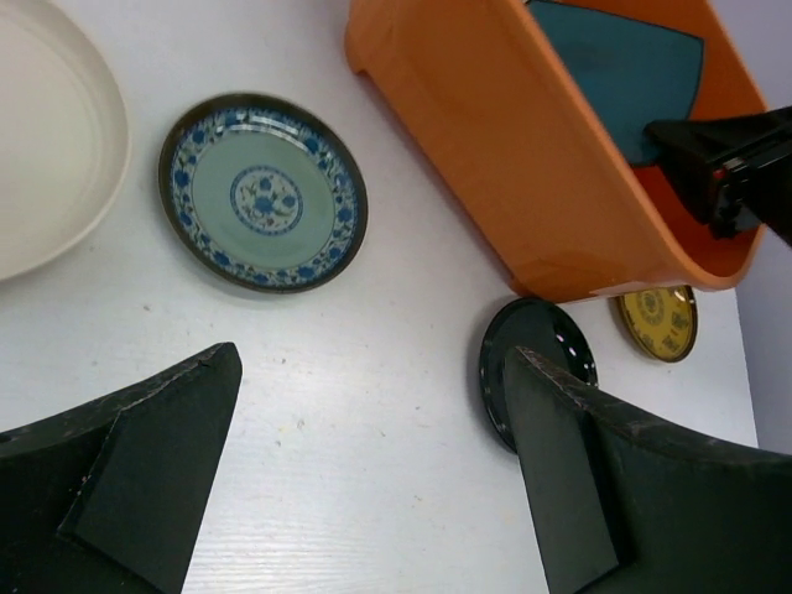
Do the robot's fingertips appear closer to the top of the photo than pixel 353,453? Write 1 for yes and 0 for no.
1

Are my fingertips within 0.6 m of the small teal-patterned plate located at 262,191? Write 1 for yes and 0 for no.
1

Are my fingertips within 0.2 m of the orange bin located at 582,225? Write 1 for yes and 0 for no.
0

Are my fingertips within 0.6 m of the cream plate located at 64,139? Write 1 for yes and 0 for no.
1

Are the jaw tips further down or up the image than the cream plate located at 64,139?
down

